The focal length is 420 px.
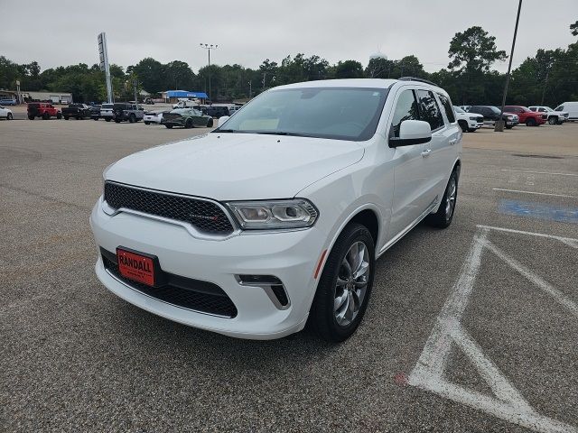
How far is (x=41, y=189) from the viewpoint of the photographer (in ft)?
24.3

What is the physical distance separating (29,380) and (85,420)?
21.9 inches

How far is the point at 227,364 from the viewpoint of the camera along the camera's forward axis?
101 inches

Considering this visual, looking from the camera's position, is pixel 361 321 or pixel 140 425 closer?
pixel 140 425

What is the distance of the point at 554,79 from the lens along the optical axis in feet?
241

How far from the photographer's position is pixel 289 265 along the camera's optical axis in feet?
7.23

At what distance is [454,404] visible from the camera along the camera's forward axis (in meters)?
2.27

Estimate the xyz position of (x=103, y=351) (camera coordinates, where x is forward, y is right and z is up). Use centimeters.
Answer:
(267, -119, -86)

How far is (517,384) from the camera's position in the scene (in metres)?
2.43

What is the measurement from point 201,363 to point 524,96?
8735 cm

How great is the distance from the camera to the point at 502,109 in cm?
3031

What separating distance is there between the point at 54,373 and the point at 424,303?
2.67 meters

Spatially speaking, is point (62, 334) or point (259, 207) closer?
point (259, 207)

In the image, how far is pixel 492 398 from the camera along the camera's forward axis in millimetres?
2314

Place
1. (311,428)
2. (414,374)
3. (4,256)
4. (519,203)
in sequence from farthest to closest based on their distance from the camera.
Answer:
(519,203), (4,256), (414,374), (311,428)

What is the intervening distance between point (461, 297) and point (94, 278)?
322 centimetres

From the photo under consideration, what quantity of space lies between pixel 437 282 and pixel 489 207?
11.7ft

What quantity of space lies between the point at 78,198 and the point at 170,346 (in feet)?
16.4

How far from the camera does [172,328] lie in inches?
115

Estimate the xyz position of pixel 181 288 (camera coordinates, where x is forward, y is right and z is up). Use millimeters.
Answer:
(2367, -607, -407)

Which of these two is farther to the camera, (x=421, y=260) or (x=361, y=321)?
(x=421, y=260)

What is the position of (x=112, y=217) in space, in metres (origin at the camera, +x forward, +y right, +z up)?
(2.72, -1.15, -0.01)

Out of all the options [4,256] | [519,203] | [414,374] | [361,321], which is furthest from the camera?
[519,203]
